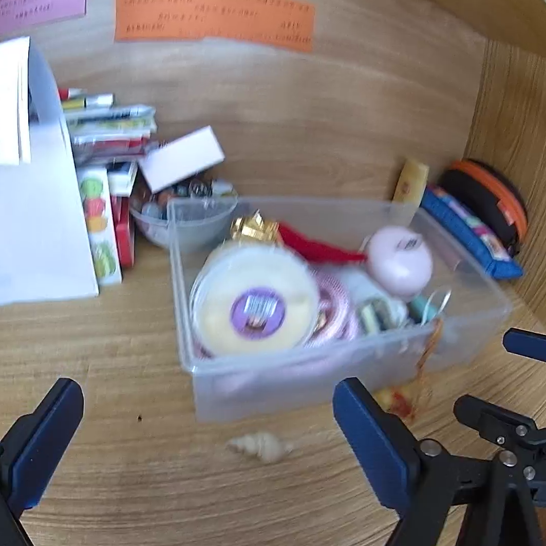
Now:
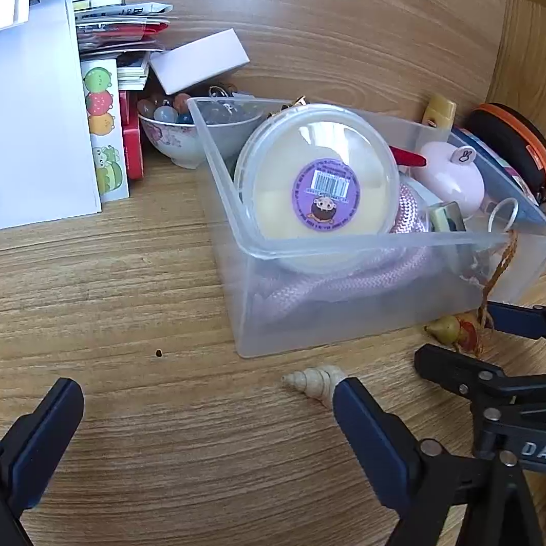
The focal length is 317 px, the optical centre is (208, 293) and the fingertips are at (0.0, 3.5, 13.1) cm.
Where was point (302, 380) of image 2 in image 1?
[241, 443]
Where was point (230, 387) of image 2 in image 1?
[190, 444]
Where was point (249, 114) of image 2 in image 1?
[223, 209]
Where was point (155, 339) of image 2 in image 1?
[137, 406]
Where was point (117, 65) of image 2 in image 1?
[108, 172]
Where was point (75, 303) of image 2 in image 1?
[78, 375]
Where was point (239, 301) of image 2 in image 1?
[194, 384]
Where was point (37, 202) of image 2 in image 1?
[43, 280]
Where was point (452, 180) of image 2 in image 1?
[399, 266]
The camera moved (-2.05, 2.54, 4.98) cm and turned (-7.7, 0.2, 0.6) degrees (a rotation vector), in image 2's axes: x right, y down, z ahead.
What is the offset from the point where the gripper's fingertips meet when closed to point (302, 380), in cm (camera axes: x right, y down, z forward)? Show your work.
Same point in image 1: (241, 443)
Lens distortion: large, but it mostly cancels out here
With the camera's turn undone = (241, 443) rotated by (7.7, -0.2, -0.6) degrees = (239, 393)
Shift in x = 239 - 302 = -63 px
Pixels from centre = 239 - 208 = 31 px
Depth = (focal length × move right - pixels from centre × move ahead) / shift = (317 × (-2.05) - 31 × 4.98) / (-63) = (-649.85 - 154.38) / (-63) = -804.23 / (-63) = 12.8 cm
Right of the camera ≈ 4.0 cm
Down from the camera ≈ 3.7 cm
From the fingertips = (right, down, depth) - fingertips = (4.0, 3.7, 12.8) - (0.0, 3.5, 13.1) = (4.0, 0.2, -0.3) cm
Would the fingertips close on that exact spot? maybe
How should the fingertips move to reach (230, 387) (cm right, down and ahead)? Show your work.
Same point in image 1: (190, 444)
Lens distortion: large, but it mostly cancels out here
With the camera's turn undone = (190, 444) rotated by (7.7, -0.2, -0.6) degrees = (191, 395)
Shift in x = 191 - 230 = -39 px
Pixels from centre = 191 - 208 = -17 px
Depth = (focal length × move right - pixels from centre × move ahead) / shift = (317 × (-2.05) - (-17) × 4.98) / (-39) = (-649.85 - (-84.66)) / (-39) = -565.19 / (-39) = 14.5 cm
Right of the camera = (x - centre x) × depth / focal length = (230 - 208) × 14.5 / 317 = 1.0 cm
Down from the camera = (y - centre y) × depth / focal length = (387 - 293) × 14.5 / 317 = 4.3 cm
From the fingertips = (right, down, depth) - fingertips = (1.0, 4.3, 14.5) - (0.0, 3.5, 13.1) = (1.0, 0.8, 1.4) cm
Would the fingertips close on that exact spot? maybe
